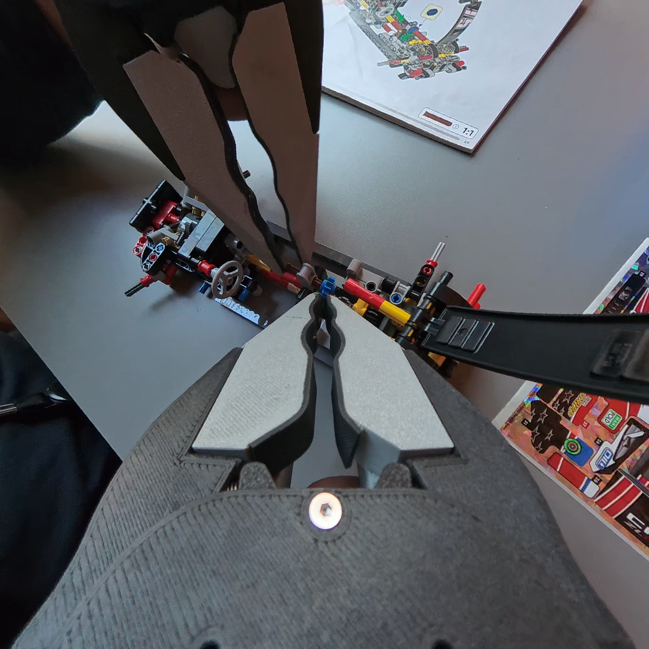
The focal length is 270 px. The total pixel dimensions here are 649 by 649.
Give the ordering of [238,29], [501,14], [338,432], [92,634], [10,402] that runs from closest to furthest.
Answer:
[92,634]
[338,432]
[238,29]
[10,402]
[501,14]

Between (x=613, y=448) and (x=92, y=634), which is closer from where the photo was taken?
(x=92, y=634)

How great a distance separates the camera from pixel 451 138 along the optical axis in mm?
204

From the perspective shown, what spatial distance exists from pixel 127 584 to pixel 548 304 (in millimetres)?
216

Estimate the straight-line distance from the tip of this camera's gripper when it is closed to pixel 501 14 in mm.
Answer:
287

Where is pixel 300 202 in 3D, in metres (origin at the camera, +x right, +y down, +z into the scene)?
(-0.012, -0.059, 0.132)

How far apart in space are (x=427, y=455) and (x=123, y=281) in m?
0.25

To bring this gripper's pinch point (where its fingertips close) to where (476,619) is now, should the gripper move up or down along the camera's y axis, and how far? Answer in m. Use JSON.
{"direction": "down", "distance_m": 0.056}

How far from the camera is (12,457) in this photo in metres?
0.17

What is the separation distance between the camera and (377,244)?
195mm

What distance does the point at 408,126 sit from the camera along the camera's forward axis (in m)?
0.21

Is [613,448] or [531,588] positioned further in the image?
[613,448]

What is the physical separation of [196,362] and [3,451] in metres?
0.12

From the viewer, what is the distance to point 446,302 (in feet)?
0.47

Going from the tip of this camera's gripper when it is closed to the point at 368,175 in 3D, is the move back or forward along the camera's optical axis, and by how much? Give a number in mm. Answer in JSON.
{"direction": "forward", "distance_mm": 58}

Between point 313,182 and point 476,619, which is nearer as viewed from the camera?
point 476,619

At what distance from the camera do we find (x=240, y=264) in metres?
0.17

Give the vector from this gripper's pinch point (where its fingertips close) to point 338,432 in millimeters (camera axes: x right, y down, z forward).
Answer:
(4, 45, -76)

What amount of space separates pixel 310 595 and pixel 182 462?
1.47 inches

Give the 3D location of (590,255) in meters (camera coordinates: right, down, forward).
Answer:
(0.166, -0.043, 0.170)

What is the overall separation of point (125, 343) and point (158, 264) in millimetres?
68

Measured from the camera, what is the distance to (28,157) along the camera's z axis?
255 millimetres

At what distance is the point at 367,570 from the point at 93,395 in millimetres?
232

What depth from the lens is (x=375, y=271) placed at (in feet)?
0.59

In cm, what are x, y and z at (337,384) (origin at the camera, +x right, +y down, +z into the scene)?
(0.4, 1.8, 8.1)

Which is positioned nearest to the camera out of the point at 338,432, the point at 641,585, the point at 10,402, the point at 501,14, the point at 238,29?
the point at 338,432

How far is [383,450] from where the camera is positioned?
66 millimetres
